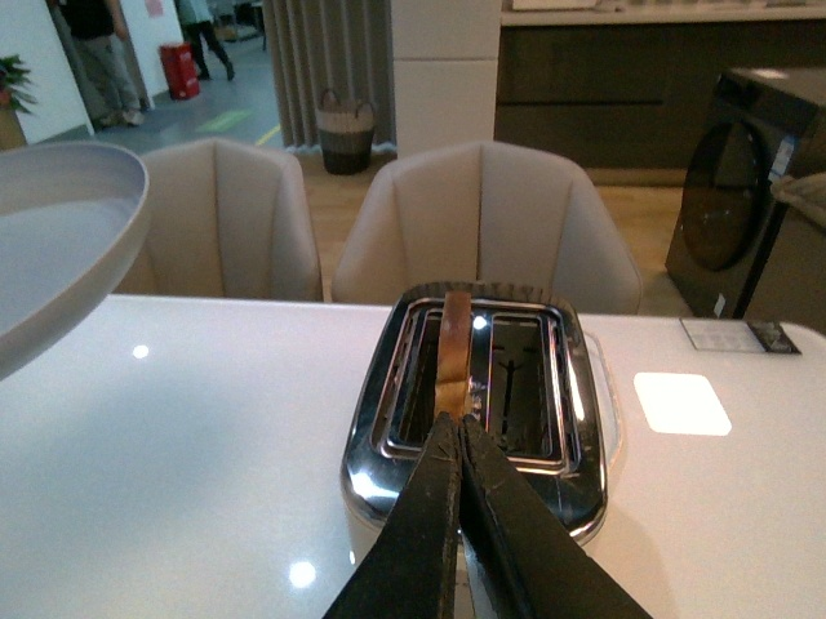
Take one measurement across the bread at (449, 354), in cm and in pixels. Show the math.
Physical size ≈ 1.9 cm
Opposite edges: (437, 354), (470, 355)
Apparent size = √((470 - 437)² + (355 - 354)²) = 33 px
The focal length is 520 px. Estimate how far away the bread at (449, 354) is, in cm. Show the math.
Depth = focal length · physical size / apparent size = 520 · 1.9 / 33 = 29.9 cm
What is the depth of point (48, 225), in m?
0.28
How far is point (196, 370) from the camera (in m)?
0.65
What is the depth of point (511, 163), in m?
0.88
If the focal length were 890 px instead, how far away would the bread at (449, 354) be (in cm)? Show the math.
Depth = focal length · physical size / apparent size = 890 · 1.9 / 33 = 51.2 cm
